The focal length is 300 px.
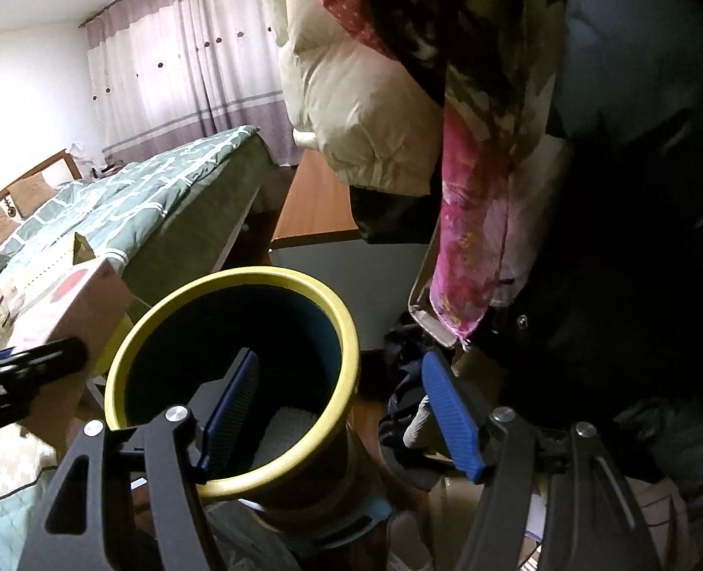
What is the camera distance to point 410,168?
230mm

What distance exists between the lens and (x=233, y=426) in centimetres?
7.9

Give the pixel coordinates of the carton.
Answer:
[61, 311]

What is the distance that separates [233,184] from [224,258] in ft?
1.471

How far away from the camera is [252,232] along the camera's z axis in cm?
190.5

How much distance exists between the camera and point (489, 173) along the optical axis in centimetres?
13.7

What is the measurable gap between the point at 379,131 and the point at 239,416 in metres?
0.201

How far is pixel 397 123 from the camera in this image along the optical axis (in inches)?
7.71

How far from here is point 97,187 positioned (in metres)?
1.578

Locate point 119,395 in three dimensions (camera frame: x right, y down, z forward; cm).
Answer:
(-20.8, 10.1, 20.0)

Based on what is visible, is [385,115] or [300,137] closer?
[385,115]

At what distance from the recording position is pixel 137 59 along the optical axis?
1.872m

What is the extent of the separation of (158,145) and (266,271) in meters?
3.313

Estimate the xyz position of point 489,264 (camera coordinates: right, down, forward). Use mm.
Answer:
(81, -12, 164)

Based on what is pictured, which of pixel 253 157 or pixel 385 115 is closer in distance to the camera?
pixel 385 115

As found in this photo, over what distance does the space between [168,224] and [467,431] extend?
3.553 feet

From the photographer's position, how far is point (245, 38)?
6.528 feet
